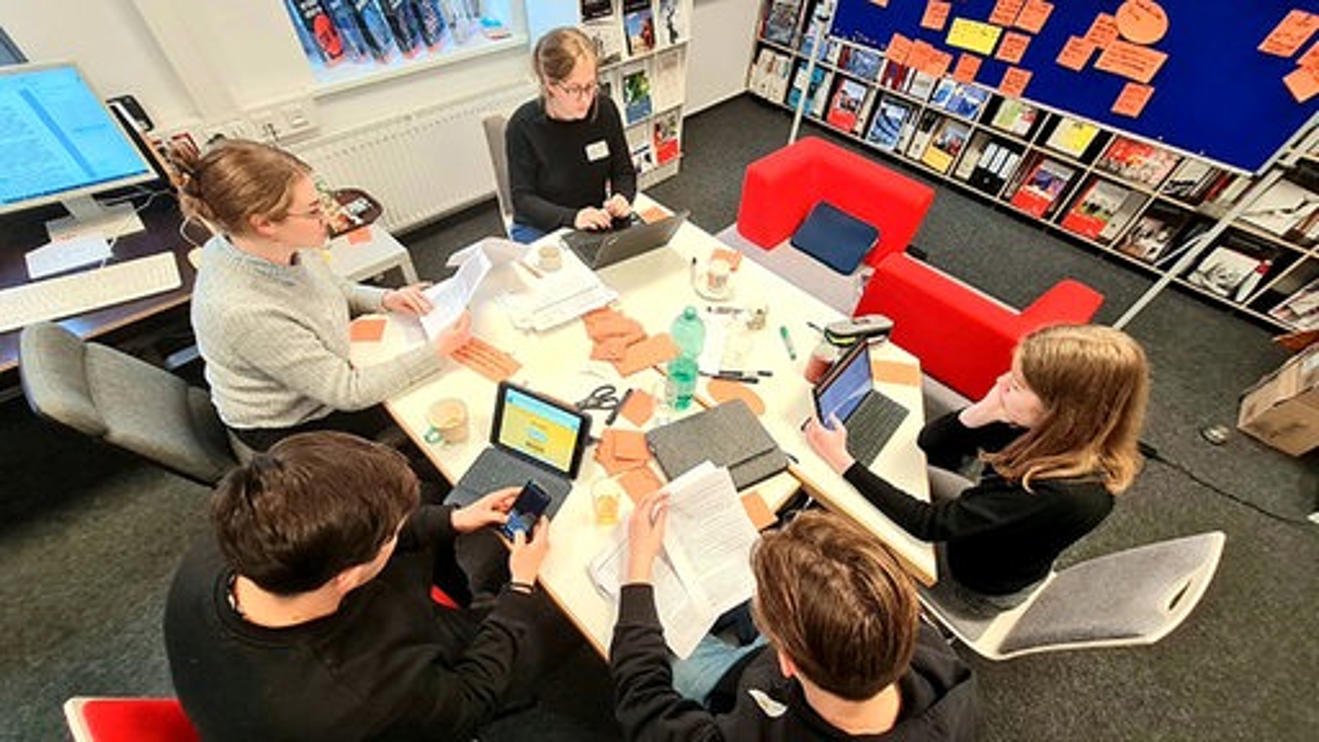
Query: Could you estimate how much farther the monitor stand at (94,220) is from the camera than the white conference table at (570,380)? I need it in m. Leave out the unit.
Result: 0.24
Query: What distance is the surface at (611,426) from the camera at? I need it in m. Leave out the unit.
Result: 1.17
Query: From the camera, how far is the water bottle at (686,359)? I need it in m. Leave out the unit.
Result: 1.21
Query: The laptop at (526,447) — depth? I need it in m. Leave out the unit.
Result: 1.12
Query: please estimate depth for the surface at (1309,452)
I need it in m. Leave out the unit.
Result: 1.84
